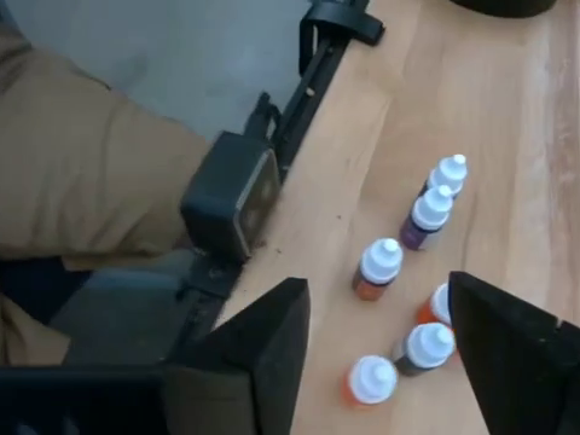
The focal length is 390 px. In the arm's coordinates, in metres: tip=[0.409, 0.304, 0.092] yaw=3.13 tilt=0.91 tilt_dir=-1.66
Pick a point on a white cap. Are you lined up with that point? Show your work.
White cap: pixel (373, 372)
Going straight down, the gripper lands at: (344, 358)
Offset right in the image ≈ 0.006 m
Offset up in the image ≈ -0.014 m
Image right, in the arm's axes = (cos(yaw), sin(yaw)) = (cos(3.13), sin(3.13)) = (-1.000, 0.012)
Image up, in the arm's axes = (-sin(yaw), cos(yaw)) = (-0.012, -1.000)
Move = offset right * image right + offset up * image up = 0.006 * (-1.000, 0.012) + (-0.014) * (-0.012, -1.000) = (-0.006, 0.014) m
New position = tip + move = (0.409, 0.304) + (-0.006, 0.014) = (0.403, 0.318) m
Length of the move = sqrt((-0.006)^2 + 0.014^2) = 0.015 m
Lined up (within 0.02 m)? 0.015 < 0.02, so yes
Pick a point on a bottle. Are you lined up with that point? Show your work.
Bottle: pixel (377, 271)
Going straight down, the gripper lands at: (344, 358)
Offset right in the image ≈ 0.011 m
Offset up in the image ≈ 0.030 m
Image right, in the arm's axes = (cos(yaw), sin(yaw)) = (cos(3.13), sin(3.13)) = (-1.000, 0.012)
Image up, in the arm's axes = (-sin(yaw), cos(yaw)) = (-0.012, -1.000)
Move = offset right * image right + offset up * image up = 0.011 * (-1.000, 0.012) + 0.030 * (-0.012, -1.000) = (-0.011, -0.030) m
New position = tip + move = (0.409, 0.304) + (-0.011, -0.030) = (0.398, 0.274) m
Length of the move = sqrt((-0.011)^2 + (-0.030)^2) = 0.032 m
Lined up (within 0.02 m)? 0.032 >= 0.02, so no
